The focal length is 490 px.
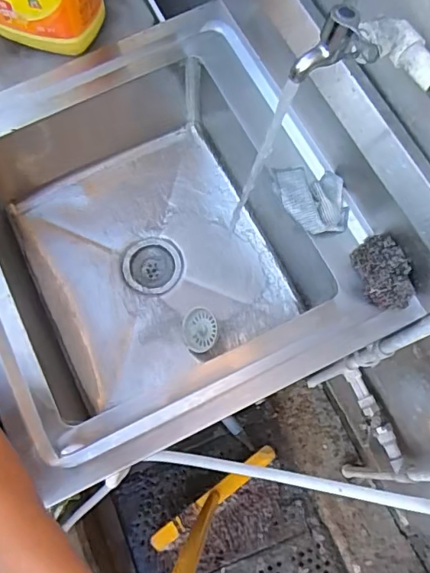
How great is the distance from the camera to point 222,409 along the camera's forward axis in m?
0.62

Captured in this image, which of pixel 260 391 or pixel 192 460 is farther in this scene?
pixel 192 460

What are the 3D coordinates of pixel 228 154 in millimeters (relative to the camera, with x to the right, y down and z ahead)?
(25, -272, 1019)

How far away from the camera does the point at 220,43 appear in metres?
0.78

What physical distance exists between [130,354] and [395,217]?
0.46 metres

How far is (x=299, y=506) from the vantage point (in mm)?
1321

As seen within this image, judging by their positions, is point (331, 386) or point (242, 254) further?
point (331, 386)

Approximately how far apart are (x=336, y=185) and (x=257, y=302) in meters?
0.26

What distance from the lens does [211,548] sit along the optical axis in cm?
122.3

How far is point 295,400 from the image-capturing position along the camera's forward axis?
138.3 cm

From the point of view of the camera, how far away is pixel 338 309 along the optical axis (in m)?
0.67

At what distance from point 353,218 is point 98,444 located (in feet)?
1.51

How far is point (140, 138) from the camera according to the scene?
90.5cm

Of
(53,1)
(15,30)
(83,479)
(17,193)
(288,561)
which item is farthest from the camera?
(288,561)

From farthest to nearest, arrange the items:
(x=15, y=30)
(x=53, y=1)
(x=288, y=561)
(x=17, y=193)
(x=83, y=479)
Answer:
(x=288, y=561)
(x=17, y=193)
(x=15, y=30)
(x=53, y=1)
(x=83, y=479)

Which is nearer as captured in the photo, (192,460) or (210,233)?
(192,460)

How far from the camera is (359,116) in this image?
2.072ft

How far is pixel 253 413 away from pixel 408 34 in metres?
1.08

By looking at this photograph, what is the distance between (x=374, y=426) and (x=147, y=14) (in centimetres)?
87.9

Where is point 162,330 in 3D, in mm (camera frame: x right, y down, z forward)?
(-93, 77, 847)

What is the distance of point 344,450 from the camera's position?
133.5 cm

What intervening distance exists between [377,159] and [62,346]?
56.8cm

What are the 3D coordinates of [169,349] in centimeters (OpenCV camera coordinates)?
(-7.9, 10.7, 83.3)
